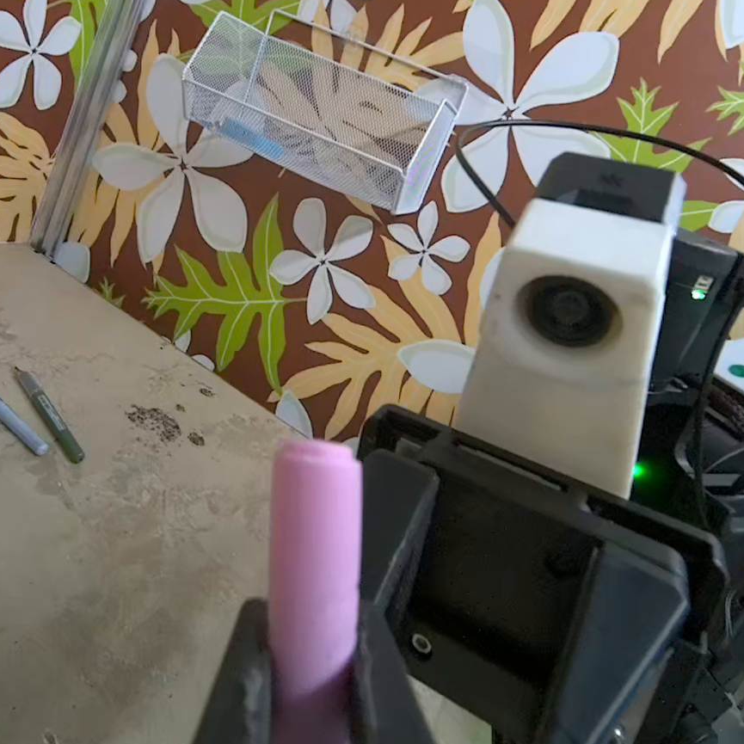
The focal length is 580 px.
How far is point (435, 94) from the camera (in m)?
0.662
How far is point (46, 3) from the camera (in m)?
0.675
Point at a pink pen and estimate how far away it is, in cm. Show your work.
Position in the image: (320, 472)
Opposite edges: (268, 635), (356, 638)
Size in pixels = √((356 - 268)² + (638 - 635)²) = 88 px
True size ≈ 1.2 cm
Depth = focal length · true size / size in pixels = 580 · 1.2 / 88 = 7.9 cm
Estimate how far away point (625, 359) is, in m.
0.123
